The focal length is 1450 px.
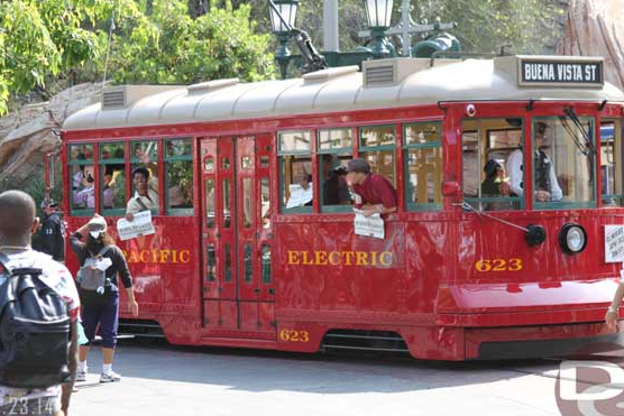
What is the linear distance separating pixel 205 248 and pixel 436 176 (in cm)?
332

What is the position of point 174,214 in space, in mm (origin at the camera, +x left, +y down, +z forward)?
(1540, 75, 16244)

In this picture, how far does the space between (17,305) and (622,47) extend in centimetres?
3212

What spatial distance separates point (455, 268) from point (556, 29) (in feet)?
99.9

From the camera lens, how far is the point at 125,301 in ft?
55.4

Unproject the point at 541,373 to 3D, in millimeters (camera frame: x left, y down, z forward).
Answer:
(-2080, 1505, 13117)

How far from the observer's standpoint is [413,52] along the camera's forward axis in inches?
933

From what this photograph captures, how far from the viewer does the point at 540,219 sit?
44.3 feet

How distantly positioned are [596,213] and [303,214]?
9.62ft

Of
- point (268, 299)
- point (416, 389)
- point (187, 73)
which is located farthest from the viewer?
point (187, 73)

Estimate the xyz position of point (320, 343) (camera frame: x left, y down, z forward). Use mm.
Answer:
(-85, 1365, 14559)

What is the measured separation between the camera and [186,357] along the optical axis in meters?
15.7

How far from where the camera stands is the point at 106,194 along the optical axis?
56.7 ft

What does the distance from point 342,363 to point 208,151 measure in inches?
116

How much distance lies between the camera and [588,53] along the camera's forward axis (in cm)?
3650

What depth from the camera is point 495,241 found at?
13.3 m

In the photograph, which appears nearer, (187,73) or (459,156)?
(459,156)

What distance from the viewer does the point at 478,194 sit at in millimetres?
13468

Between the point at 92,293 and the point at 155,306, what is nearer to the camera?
the point at 92,293

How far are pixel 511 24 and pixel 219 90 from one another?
24.2m

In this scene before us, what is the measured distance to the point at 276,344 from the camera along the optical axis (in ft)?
48.9

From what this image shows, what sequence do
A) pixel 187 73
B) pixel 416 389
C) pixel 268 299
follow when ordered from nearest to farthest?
pixel 416 389
pixel 268 299
pixel 187 73
